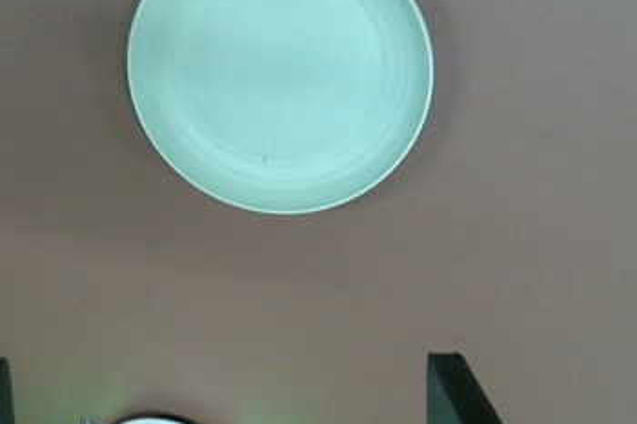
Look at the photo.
Checking: how far is the green plate seen at (281, 64) from my camera right now, in m? Round it. About 0.53 meters
If I want the fingers aimed exactly at the green plate seen at (281, 64), how do I shift them without going forward, in m? Round it. Right: 0.03 meters and up: 0.05 meters
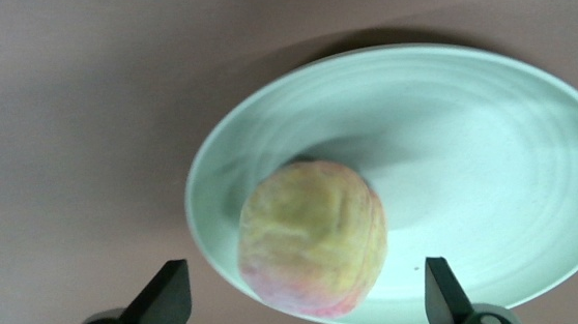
Checking: how far is the pink-and-yellow-green fruit from my camera right now, in m? Round it. About 0.18 meters
If I want the fingers aimed exactly at the green plate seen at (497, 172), how do I shift them without going forward, in m? Round it. Right: 0.10 meters and up: 0.03 meters
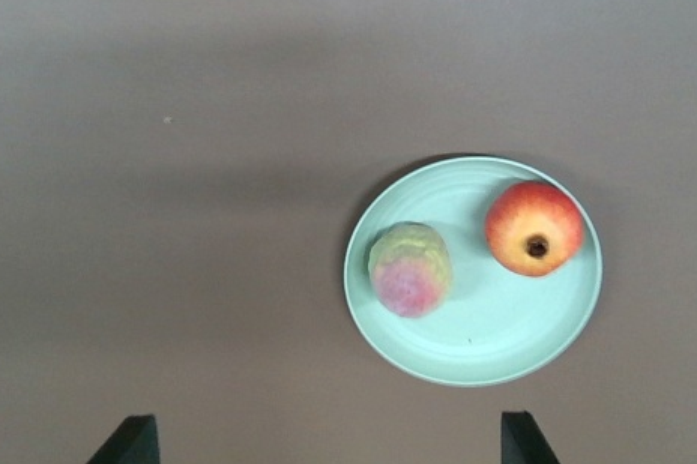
Checking: how far is the pink-and-yellow-green fruit seen at (407, 271) from my camera right now, in m? Round it. About 0.48 meters
If I want the fingers aimed exactly at the round red fruit seen at (535, 230), how do I shift them without going forward, in m? Round it. Right: 0.14 meters and up: 0.01 meters
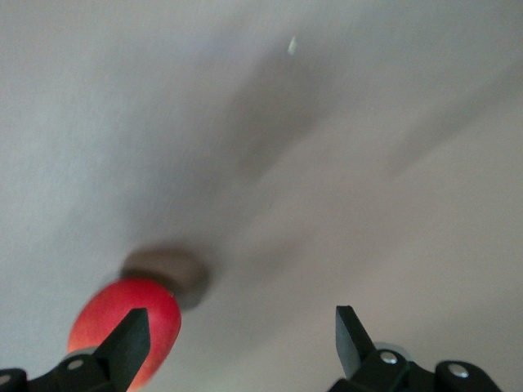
Checking: how far is the red fruit seen at (154, 304) from my camera right now, in m? Round it. About 0.23 meters
